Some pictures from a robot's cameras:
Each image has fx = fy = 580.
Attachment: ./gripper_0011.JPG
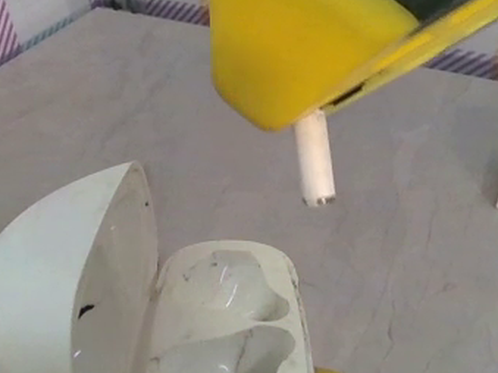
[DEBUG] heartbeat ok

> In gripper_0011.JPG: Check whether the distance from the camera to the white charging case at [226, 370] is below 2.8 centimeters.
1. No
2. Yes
1.
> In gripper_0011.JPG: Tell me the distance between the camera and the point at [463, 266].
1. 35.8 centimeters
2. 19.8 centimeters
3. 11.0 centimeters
1.
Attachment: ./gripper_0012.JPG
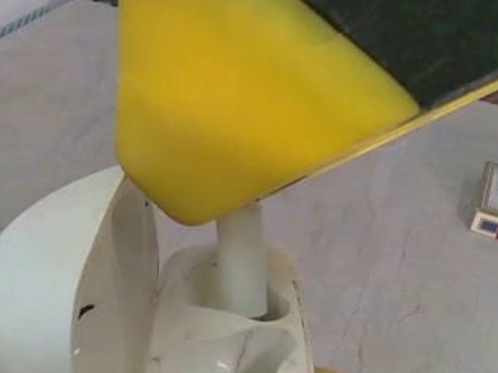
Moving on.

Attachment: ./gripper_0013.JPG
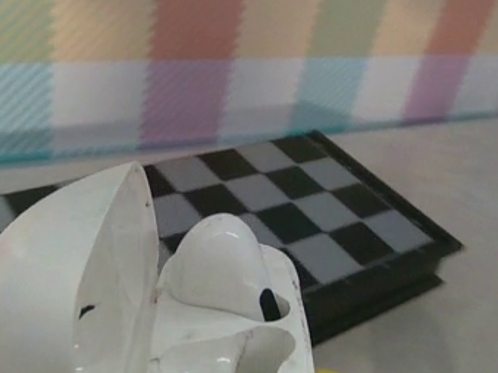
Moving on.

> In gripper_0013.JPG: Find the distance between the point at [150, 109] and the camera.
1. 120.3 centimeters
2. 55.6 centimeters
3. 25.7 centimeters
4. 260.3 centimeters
2.
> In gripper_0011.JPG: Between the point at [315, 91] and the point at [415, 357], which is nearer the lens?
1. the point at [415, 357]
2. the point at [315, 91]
2.
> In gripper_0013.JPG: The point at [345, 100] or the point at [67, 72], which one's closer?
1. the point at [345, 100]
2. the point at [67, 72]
2.
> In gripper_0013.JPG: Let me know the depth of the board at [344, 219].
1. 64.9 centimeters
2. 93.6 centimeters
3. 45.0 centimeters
3.
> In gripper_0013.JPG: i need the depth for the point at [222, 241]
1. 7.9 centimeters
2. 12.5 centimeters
1.
